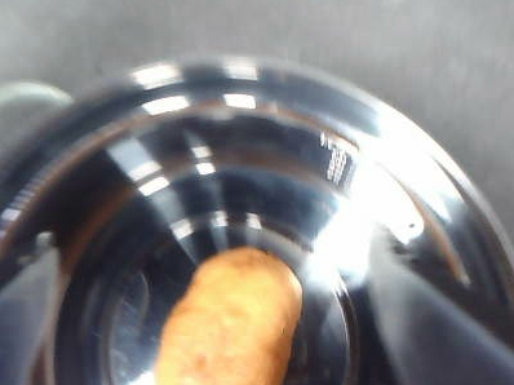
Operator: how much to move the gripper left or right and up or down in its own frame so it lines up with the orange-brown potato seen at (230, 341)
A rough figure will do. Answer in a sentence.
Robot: The gripper should go 7 millimetres right and 107 millimetres down.
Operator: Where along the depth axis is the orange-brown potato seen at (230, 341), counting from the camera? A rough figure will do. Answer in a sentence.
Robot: It's roughly 261 millimetres from the lens.
